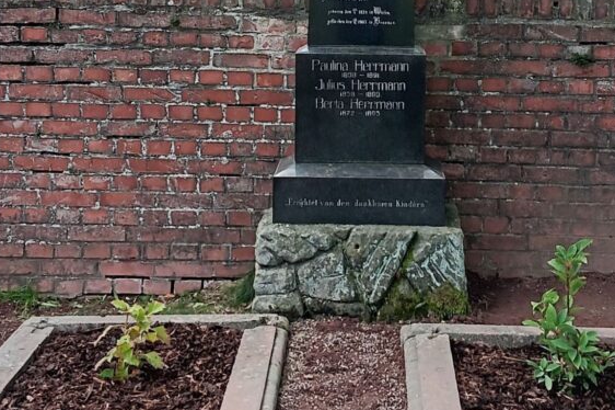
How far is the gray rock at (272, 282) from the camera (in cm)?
403.9
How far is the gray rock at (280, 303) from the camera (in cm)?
402.0
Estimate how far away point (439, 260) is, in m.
4.031
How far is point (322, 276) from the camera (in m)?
4.027
